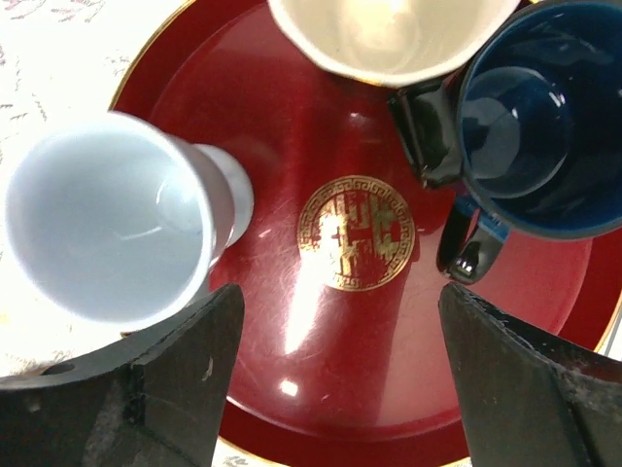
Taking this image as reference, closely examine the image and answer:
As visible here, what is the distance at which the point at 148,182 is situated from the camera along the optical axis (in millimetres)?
204

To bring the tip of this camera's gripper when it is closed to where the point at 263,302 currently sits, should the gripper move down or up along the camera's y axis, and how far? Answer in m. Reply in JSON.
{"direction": "down", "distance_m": 0.023}

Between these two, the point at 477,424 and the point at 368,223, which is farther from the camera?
the point at 368,223

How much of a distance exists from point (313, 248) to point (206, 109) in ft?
0.318

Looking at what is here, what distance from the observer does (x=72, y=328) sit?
0.941 feet

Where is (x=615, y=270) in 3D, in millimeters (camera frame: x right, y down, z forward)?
(170, 21, 220)

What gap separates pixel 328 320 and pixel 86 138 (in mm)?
163

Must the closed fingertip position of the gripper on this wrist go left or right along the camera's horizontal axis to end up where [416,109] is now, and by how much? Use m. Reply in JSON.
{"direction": "right", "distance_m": 0.024}

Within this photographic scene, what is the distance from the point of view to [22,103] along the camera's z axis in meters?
0.263

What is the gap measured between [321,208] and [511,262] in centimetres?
11.9

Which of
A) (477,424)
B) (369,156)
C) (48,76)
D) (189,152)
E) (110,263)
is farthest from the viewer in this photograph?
(48,76)

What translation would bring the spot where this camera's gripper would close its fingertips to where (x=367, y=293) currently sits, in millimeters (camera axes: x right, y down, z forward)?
(24, 16, 103)

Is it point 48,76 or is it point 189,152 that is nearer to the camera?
point 189,152

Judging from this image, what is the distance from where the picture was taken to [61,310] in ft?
0.572

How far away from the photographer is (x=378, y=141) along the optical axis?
0.234 m

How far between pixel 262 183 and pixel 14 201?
0.114 m

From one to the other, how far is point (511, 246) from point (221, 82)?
19.1 centimetres

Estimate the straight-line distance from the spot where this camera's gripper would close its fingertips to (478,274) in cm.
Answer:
6.4

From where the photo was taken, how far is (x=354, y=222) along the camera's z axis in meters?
0.243

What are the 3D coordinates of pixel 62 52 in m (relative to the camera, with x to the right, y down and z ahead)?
(-0.143, -0.105, 0.254)

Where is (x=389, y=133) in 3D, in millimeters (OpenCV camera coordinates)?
(44, -56, 234)

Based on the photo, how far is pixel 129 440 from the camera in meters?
0.074

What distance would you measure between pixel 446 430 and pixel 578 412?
23.4 cm

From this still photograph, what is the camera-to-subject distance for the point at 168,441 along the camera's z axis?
89 mm

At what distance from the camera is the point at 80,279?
18.3cm

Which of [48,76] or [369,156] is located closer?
[369,156]

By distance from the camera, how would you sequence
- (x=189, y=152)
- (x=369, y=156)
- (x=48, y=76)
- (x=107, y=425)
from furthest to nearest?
(x=48, y=76) → (x=369, y=156) → (x=189, y=152) → (x=107, y=425)
